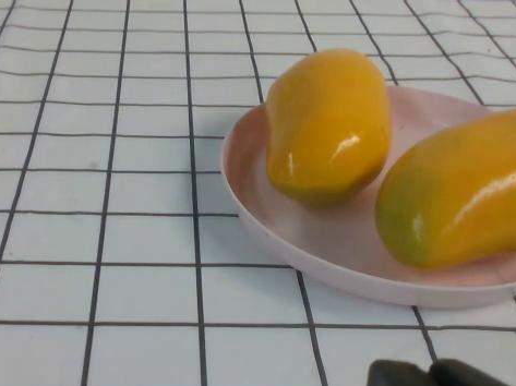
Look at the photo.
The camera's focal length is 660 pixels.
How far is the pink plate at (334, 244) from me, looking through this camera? 31.7 centimeters
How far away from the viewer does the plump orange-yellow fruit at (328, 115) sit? 30.6 centimeters
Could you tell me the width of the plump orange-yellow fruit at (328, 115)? 5.7 centimeters
